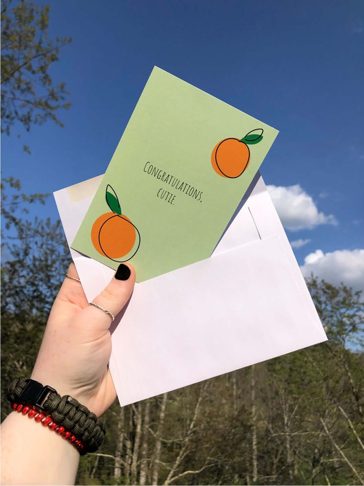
[INFO] the green card located at x=172, y=179 camera depth: 35.0cm
[INFO] measured distance the green card located at x=172, y=179 to the paracord bracelet located at x=60, y=411: 20.1cm
[INFO] camera range to the red beaded bracelet located at x=48, y=422: 32.2cm
